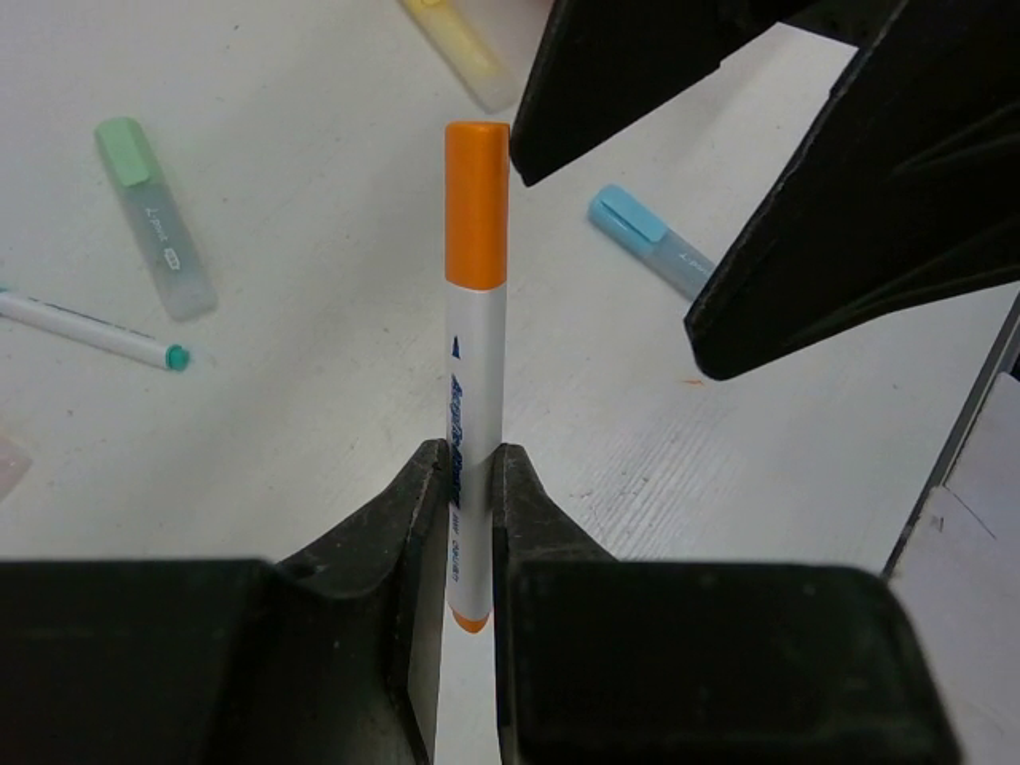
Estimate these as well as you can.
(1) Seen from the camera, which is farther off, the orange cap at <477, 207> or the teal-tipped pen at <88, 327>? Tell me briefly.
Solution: The teal-tipped pen is the more distant one.
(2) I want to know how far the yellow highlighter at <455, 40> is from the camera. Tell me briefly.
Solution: The camera is 37.7 centimeters from the yellow highlighter at <455, 40>.
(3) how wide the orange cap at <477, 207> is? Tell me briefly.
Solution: I'd put it at 1.1 centimeters.
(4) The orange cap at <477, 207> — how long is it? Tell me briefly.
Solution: It's about 3.0 centimeters long.
